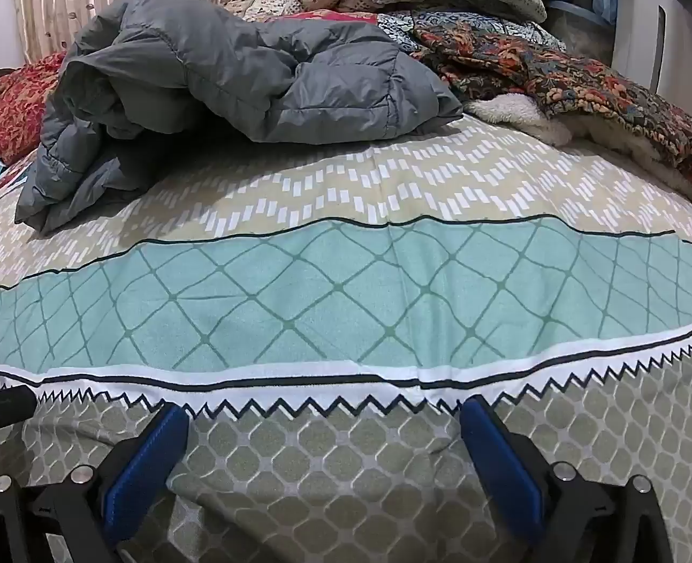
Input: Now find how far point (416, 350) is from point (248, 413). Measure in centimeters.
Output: My estimate is 7.0 centimeters.
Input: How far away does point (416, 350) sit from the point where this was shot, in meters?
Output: Depth: 0.130 meters.
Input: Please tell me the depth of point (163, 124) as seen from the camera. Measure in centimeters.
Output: I'd say 18.5 centimeters.
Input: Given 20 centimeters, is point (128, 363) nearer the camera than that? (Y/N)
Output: Y
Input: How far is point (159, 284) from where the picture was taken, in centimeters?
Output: 15.6 centimeters, roughly.
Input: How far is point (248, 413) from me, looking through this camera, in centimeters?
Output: Maybe 11.2 centimeters.
